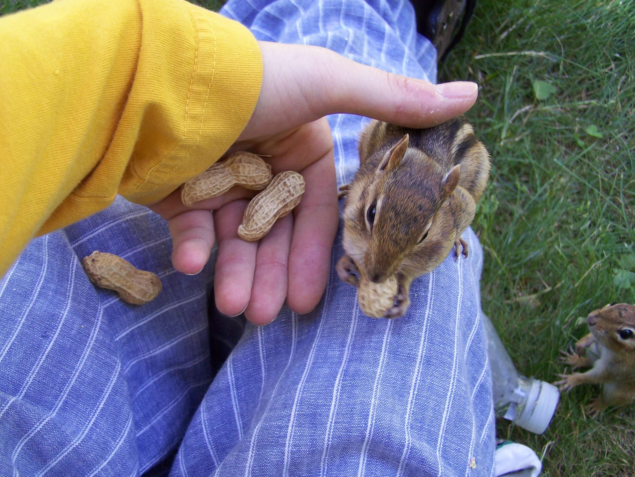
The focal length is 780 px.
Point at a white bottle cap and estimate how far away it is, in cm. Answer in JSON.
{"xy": [540, 407], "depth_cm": 41.8}
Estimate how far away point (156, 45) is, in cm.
29.3
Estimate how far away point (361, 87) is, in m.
0.338
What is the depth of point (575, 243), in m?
0.481
